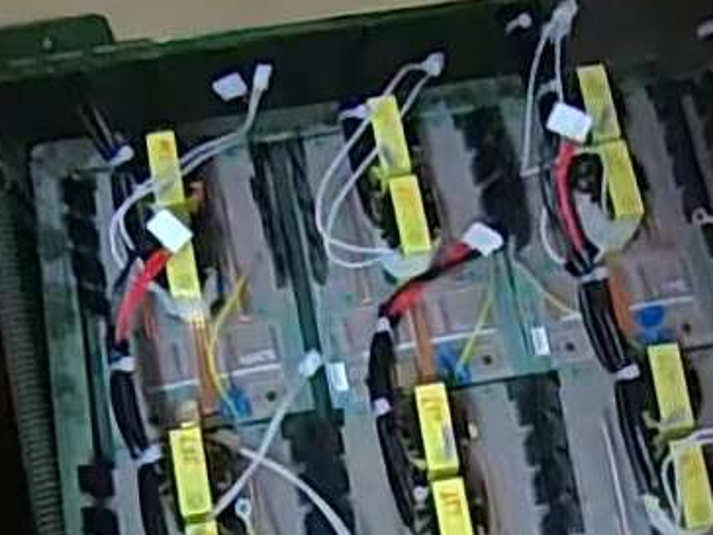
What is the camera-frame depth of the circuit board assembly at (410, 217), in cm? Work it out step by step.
Edge pixels: (427, 55), (507, 376)
True size parallel to the image plane ~ 18.4 cm
Size in pixels = sqrt((507 - 427)**2 + (376 - 55)**2) = 331 px
Focal length ~ 1190 px
Distance = focal length * true size / size in pixels = 1190 * 18.4 / 331 = 66.2 cm
